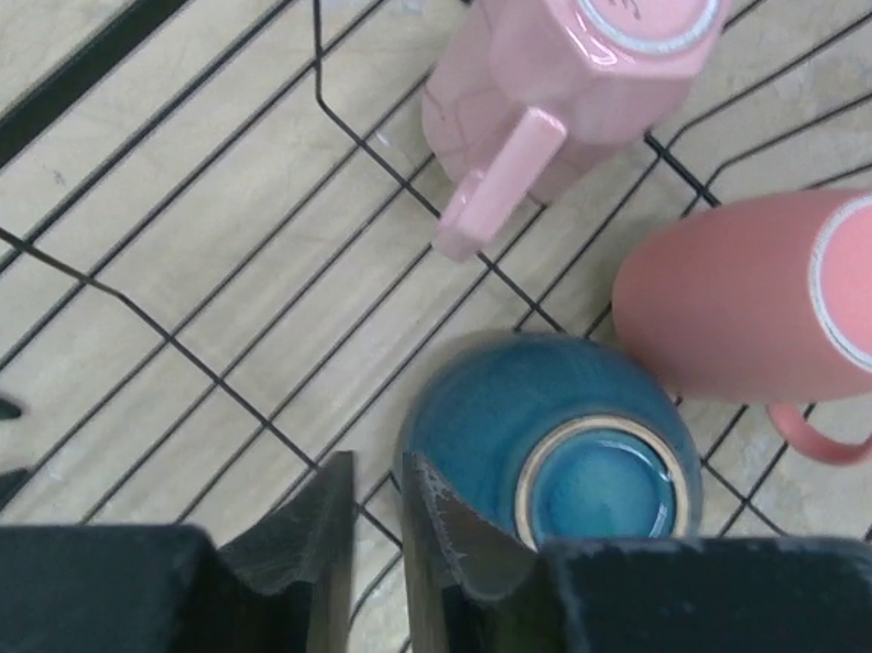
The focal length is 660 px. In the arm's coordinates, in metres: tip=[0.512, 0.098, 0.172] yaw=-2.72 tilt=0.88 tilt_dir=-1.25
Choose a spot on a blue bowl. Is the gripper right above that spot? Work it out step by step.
Blue bowl: at (543, 425)
Where the gripper would land: (338, 425)
Gap right in the picture: about 0.057 m
Gap up in the picture: about 0.004 m
Picture right, in the arm's axes = (cos(yaw), sin(yaw)) = (cos(-2.72), sin(-2.72)) = (-0.912, -0.409)
Picture up, in the arm's axes = (-sin(yaw), cos(yaw)) = (0.409, -0.912)
Move = gap right * picture right + gap up * picture up = 0.057 * (-0.912, -0.409) + 0.004 * (0.409, -0.912) = (-0.050, -0.027) m
New position = tip + move = (0.512, 0.098) + (-0.050, -0.027) = (0.462, 0.071) m
Distance to move = sqrt((-0.050)^2 + (-0.027)^2) = 0.057 m
Lined up (within 0.02 m)? 0.057 >= 0.02, so no
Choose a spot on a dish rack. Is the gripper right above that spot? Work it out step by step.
Dish rack: at (556, 249)
Where the gripper would land: (338, 425)
Gap right in the picture: about 0.104 m
Gap up in the picture: about 0.082 m
Picture right, in the arm's axes = (cos(yaw), sin(yaw)) = (cos(-2.72), sin(-2.72)) = (-0.912, -0.409)
Picture up, in the arm's axes = (-sin(yaw), cos(yaw)) = (0.409, -0.912)
Move = gap right * picture right + gap up * picture up = 0.104 * (-0.912, -0.409) + 0.082 * (0.409, -0.912) = (-0.061, -0.117) m
New position = tip + move = (0.512, 0.098) + (-0.061, -0.117) = (0.451, -0.019) m
Distance to move = sqrt((-0.061)^2 + (-0.117)^2) = 0.132 m
Lined up (within 0.02 m)? 0.132 >= 0.02, so no
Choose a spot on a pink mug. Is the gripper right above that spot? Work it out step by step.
Pink mug: at (793, 296)
Where the gripper would land: (338, 425)
Gap right in the picture: about 0.133 m
Gap up in the picture: about 0.042 m
Picture right, in the arm's axes = (cos(yaw), sin(yaw)) = (cos(-2.72), sin(-2.72)) = (-0.912, -0.409)
Picture up, in the arm's axes = (-sin(yaw), cos(yaw)) = (0.409, -0.912)
Move = gap right * picture right + gap up * picture up = 0.133 * (-0.912, -0.409) + 0.042 * (0.409, -0.912) = (-0.104, -0.093) m
New position = tip + move = (0.512, 0.098) + (-0.104, -0.093) = (0.408, 0.005) m
Distance to move = sqrt((-0.104)^2 + (-0.093)^2) = 0.140 m
Lined up (within 0.02 m)? 0.140 >= 0.02, so no
